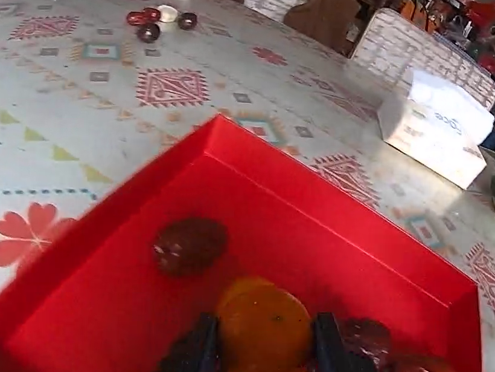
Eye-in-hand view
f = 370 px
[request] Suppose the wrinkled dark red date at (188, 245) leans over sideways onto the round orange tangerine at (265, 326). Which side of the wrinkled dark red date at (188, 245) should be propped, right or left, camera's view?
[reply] right
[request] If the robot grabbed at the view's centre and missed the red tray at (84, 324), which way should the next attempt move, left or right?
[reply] left
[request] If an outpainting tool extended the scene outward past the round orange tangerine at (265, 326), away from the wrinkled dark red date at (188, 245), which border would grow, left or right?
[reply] right
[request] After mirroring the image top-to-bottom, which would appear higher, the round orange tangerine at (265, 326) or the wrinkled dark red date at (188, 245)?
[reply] the round orange tangerine
